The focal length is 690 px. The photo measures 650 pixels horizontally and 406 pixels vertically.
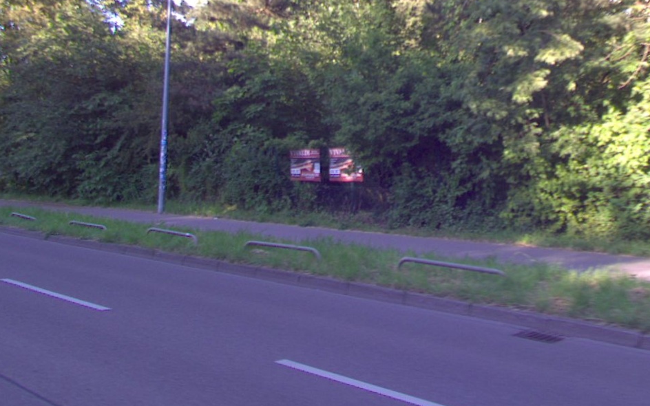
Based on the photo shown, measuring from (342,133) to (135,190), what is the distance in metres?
8.76

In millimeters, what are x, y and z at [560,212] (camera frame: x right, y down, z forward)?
(4622, 193, 13215)

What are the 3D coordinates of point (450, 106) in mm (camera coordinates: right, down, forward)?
(2729, -2039, 14601)

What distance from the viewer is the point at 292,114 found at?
21650 millimetres

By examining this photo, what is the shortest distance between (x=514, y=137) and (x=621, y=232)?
8.54ft

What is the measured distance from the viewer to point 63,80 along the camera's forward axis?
2644 centimetres

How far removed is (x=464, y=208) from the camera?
15.8 metres

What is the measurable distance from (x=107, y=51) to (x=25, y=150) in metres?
6.32

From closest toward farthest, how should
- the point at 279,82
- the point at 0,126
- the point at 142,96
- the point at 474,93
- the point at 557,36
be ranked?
the point at 557,36 → the point at 474,93 → the point at 279,82 → the point at 142,96 → the point at 0,126

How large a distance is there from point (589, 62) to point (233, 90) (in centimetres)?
1362

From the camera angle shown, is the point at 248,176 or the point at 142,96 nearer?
the point at 248,176

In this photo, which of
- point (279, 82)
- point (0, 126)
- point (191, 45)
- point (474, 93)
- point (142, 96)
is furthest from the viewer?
point (0, 126)

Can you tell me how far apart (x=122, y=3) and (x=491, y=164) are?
28.2m

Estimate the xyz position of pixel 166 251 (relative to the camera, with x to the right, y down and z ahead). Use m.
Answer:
(-2.87, 0.84, 12.97)

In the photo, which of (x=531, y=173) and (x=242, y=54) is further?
(x=242, y=54)

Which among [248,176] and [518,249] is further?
[248,176]

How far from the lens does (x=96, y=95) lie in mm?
25543

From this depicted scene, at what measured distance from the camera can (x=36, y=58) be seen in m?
26.3

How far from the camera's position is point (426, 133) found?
1476 cm

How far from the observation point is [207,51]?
76.6 feet

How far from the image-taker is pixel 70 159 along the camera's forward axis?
78.8 feet

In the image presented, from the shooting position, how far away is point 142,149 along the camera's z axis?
22585mm

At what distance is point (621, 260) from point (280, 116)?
38.3 ft
